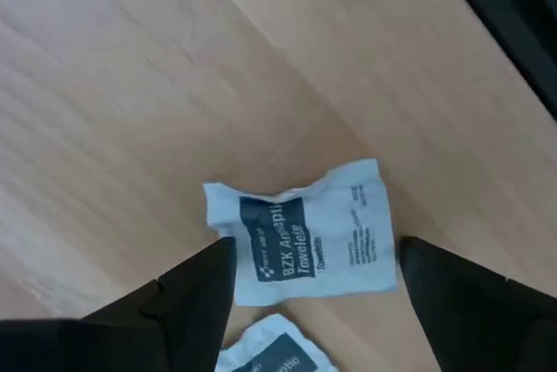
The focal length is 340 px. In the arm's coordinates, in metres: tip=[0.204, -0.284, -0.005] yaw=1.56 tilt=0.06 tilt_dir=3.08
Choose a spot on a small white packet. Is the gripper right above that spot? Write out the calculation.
Small white packet: pixel (312, 233)
Where the gripper would land: (317, 247)
Gap right in the image ≈ -0.003 m
Gap up in the image ≈ 0.009 m
Image right, in the arm's axes = (cos(yaw), sin(yaw)) = (cos(1.56), sin(1.56)) = (0.011, 1.000)
Image up, in the arm's axes = (-sin(yaw), cos(yaw)) = (-1.000, 0.011)
Move = gap right * image right + gap up * image up = -0.003 * (0.011, 1.000) + 0.009 * (-1.000, 0.011) = (-0.009, -0.003) m
Goal = tip + move = (0.204, -0.284) + (-0.009, -0.003) = (0.195, -0.287) m
Length of the move = sqrt((-0.009)^2 + (-0.003)^2) = 0.009 m
Lined up (within 0.02 m)? 0.009 < 0.02, so yes
